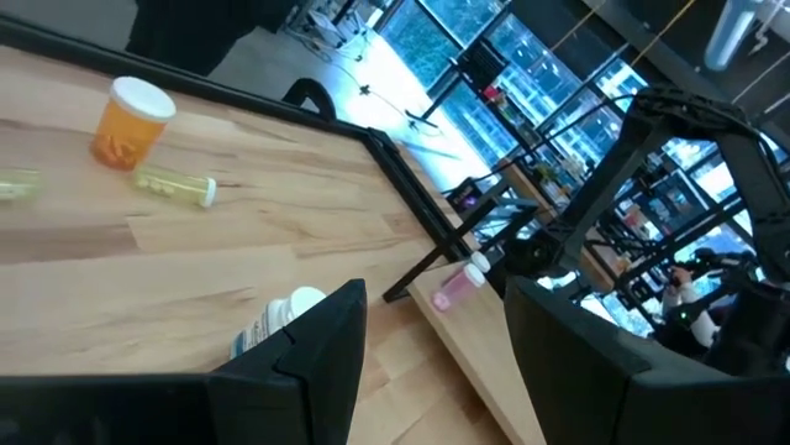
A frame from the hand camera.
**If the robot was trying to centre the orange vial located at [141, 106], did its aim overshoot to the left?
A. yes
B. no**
B. no

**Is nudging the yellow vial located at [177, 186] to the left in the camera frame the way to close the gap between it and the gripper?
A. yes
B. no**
B. no

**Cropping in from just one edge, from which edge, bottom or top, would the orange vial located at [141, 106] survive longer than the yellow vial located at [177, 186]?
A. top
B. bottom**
B. bottom

